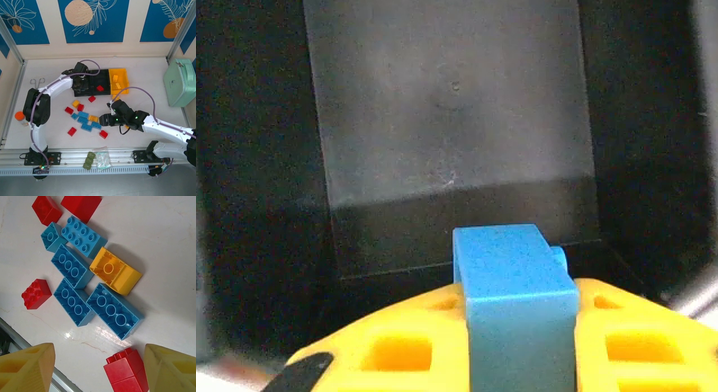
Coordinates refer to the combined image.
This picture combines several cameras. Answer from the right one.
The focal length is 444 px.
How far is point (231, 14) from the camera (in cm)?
10.0
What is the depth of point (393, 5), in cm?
15.7
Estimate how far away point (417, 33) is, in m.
0.16
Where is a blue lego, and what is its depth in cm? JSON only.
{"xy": [513, 298], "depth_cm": 7.0}
